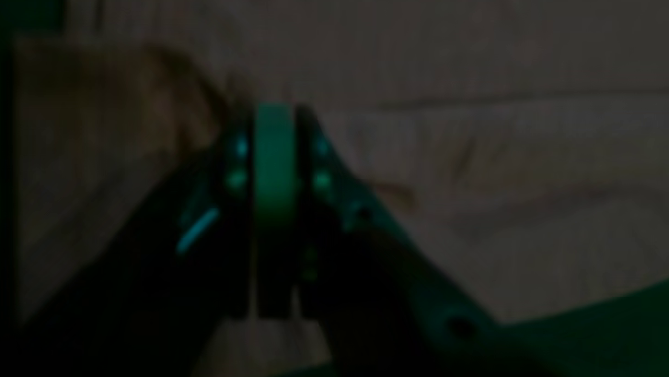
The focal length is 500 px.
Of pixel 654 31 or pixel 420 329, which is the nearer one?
pixel 420 329

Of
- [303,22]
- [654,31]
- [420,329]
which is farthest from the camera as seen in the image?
[654,31]

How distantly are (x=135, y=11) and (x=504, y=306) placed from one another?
0.173 metres

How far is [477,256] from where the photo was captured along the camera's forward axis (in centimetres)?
20.3

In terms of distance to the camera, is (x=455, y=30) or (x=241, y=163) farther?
(x=455, y=30)

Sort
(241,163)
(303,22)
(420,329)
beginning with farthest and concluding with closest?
1. (303,22)
2. (241,163)
3. (420,329)

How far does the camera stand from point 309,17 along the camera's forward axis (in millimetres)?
159

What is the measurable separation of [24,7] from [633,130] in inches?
9.69

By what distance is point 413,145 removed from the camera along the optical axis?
18.1cm

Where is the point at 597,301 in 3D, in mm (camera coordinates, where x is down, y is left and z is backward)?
(49, -114, -239)

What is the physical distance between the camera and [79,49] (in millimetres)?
124

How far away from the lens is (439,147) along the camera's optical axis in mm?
187

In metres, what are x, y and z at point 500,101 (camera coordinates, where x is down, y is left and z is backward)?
(-0.034, -0.063, -0.202)

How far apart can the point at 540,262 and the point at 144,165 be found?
16.5cm

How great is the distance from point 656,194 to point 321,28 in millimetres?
183

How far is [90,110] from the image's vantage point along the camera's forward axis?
126 millimetres

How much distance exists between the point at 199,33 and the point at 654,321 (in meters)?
0.249

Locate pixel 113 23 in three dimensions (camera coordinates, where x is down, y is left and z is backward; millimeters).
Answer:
(-45, 60, -128)

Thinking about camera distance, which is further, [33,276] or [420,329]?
[33,276]

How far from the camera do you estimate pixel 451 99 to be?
0.622ft

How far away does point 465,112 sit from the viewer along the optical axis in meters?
0.193

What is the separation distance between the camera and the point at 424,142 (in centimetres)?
18.3
